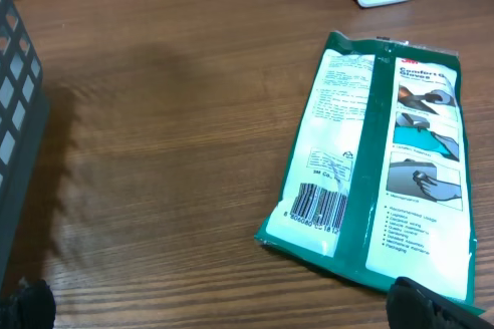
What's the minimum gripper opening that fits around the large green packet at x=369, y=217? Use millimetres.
about 133 mm
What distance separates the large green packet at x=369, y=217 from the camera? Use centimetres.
about 22.7 cm
